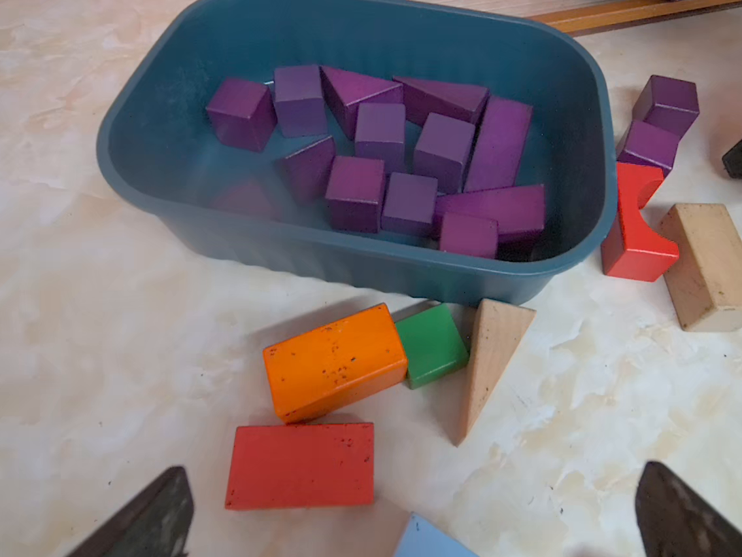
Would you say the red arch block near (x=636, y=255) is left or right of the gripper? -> Right
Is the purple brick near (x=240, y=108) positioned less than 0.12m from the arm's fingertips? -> No
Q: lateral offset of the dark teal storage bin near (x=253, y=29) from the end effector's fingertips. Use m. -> 0.098m to the left
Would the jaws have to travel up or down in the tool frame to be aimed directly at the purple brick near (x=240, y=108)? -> Up
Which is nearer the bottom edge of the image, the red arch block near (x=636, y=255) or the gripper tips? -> The gripper tips
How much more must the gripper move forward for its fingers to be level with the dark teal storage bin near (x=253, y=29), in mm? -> Around 239mm
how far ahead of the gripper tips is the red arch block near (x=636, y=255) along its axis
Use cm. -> Around 13.9cm
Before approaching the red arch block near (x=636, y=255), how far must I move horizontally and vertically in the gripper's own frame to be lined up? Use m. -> 0.119m to the right / 0.025m down
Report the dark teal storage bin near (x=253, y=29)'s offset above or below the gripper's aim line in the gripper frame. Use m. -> 0.071m up
